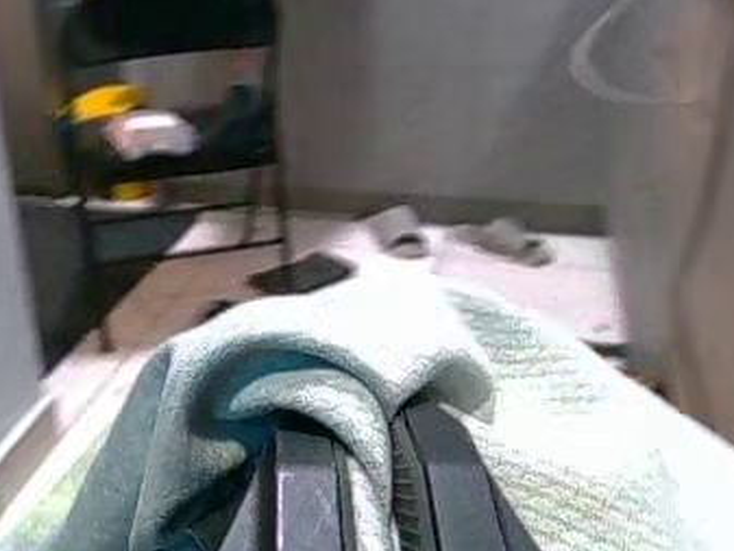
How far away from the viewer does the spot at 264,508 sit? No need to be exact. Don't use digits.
eight centimetres
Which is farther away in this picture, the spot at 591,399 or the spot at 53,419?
the spot at 53,419
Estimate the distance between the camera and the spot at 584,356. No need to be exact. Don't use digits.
thirteen centimetres
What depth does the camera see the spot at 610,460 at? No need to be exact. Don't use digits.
eleven centimetres
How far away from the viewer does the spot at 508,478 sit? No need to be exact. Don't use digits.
eleven centimetres
